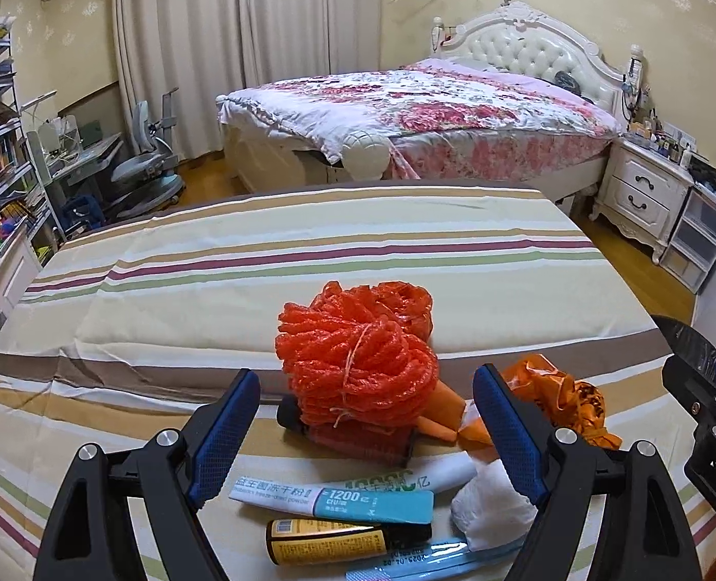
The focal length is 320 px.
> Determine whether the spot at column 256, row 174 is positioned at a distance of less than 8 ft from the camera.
Yes.
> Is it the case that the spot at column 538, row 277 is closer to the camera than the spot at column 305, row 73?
Yes.
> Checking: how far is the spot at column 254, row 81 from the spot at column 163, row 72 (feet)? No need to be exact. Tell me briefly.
Looks like 3 ft.
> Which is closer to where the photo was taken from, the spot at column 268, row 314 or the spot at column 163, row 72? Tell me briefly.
The spot at column 268, row 314, it seems.
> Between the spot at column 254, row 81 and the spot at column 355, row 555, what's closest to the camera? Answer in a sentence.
It's the spot at column 355, row 555.
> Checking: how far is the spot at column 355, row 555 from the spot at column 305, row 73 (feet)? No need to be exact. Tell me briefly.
Straight line: 10 ft.
